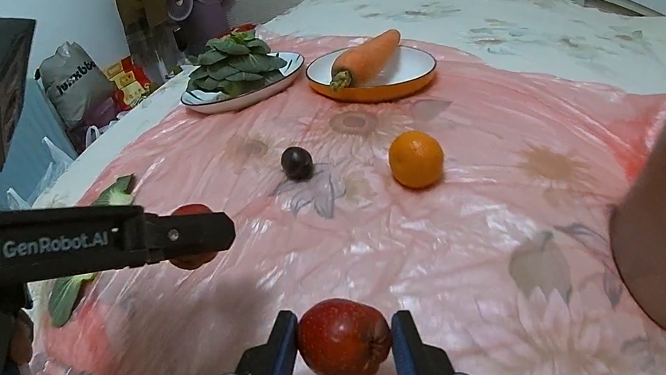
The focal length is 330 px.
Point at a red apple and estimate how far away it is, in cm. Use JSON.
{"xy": [345, 342], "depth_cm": 10.1}
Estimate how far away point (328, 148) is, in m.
0.296
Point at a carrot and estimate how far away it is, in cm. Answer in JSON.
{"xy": [360, 64], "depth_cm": 34.2}
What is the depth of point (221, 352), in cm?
17.7
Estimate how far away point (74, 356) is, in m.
0.181
